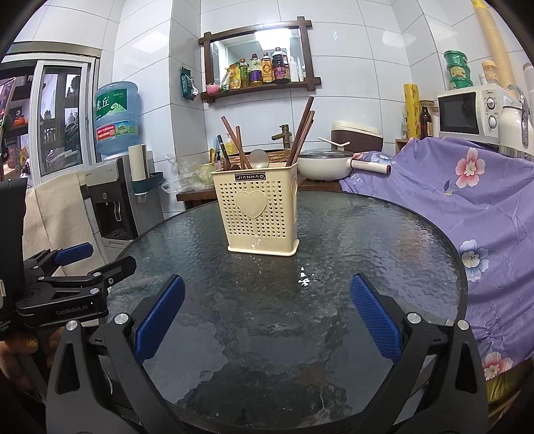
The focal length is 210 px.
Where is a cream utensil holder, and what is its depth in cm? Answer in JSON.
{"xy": [256, 199], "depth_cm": 33.0}
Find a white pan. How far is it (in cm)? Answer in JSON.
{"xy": [317, 165], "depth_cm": 83.1}
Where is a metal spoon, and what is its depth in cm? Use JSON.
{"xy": [258, 159], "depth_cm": 34.7}
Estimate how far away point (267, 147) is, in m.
1.26
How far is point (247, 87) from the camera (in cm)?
105.3
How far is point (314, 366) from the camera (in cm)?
15.6
